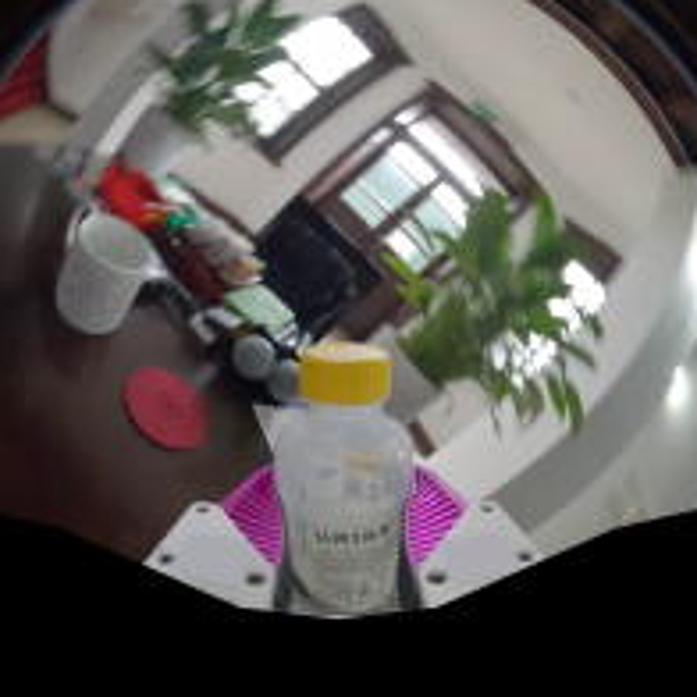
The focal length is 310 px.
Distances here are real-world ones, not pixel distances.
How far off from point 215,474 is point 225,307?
23.9 centimetres

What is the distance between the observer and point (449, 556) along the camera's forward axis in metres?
0.072

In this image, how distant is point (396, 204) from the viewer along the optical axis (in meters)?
3.300

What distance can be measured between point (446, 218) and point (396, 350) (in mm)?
3376

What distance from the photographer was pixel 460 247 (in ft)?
1.575

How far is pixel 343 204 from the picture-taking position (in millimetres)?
3358

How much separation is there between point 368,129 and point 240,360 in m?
3.373

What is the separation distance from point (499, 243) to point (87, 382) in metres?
0.607

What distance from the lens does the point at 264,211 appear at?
312.3 cm

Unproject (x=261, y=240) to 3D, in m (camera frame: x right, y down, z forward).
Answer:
(-0.282, -0.352, 0.942)

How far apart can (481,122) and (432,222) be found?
1.405 meters

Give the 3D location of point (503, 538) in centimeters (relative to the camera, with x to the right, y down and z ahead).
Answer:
(4.9, 6.1, 7.5)

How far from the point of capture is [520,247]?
2889 mm

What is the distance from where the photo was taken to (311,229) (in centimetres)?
102.7

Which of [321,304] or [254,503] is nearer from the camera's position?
[254,503]

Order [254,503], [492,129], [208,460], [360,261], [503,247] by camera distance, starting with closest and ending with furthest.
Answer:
1. [254,503]
2. [208,460]
3. [503,247]
4. [360,261]
5. [492,129]

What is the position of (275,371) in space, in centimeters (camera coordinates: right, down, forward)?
(-9.0, 2.9, 37.8)

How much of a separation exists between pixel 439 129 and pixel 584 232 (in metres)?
2.091

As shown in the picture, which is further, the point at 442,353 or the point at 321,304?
the point at 321,304

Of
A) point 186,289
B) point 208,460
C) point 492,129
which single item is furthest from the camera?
point 492,129

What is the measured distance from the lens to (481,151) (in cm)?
290.7

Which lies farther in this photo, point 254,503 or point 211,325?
point 211,325

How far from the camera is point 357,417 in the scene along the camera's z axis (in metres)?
0.110
